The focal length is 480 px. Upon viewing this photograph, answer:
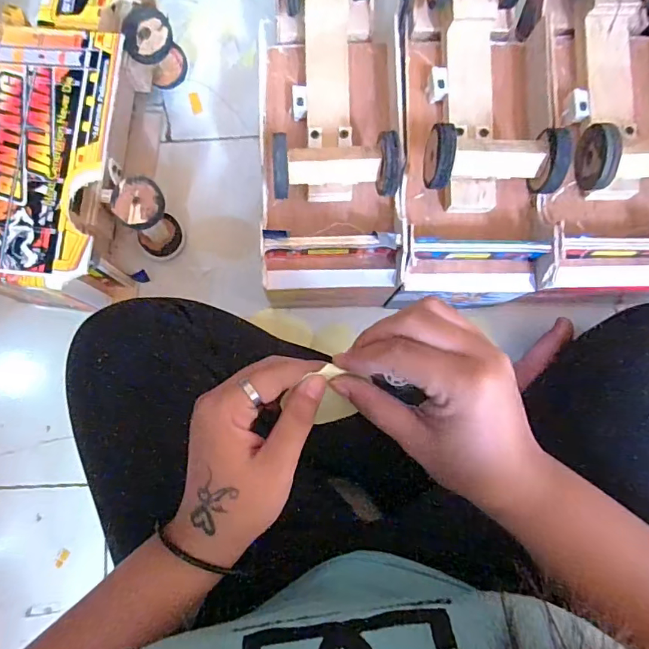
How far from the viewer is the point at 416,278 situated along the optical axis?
0.45m

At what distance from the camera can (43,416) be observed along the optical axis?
20.28 inches

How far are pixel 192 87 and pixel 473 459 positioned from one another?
554 millimetres

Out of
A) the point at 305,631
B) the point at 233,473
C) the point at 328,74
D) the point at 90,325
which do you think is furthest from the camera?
the point at 328,74

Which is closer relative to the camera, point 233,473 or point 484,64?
point 233,473

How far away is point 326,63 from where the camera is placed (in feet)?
1.53

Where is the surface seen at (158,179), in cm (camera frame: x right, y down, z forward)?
(-20.0, -17.3, 55.7)

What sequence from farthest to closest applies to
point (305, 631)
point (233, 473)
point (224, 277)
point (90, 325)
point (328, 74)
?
point (224, 277) > point (328, 74) > point (90, 325) > point (233, 473) > point (305, 631)

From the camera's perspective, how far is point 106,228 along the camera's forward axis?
0.48m

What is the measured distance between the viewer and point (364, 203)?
1.523 ft

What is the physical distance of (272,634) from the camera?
206mm

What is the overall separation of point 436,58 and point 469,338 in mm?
369

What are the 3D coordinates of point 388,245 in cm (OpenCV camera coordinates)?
(5.4, -6.9, 42.5)

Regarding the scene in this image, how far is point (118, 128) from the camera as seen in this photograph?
51.0 cm

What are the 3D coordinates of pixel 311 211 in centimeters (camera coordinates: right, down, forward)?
(-1.5, -10.8, 46.1)

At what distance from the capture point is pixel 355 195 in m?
0.46

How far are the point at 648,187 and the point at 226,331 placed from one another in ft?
1.35

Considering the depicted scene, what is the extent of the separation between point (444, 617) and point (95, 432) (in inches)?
12.74

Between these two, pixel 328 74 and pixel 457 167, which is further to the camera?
pixel 328 74

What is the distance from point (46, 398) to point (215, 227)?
0.28 m

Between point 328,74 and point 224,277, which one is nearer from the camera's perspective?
point 328,74

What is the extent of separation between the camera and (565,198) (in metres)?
0.47

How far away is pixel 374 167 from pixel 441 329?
0.21 metres
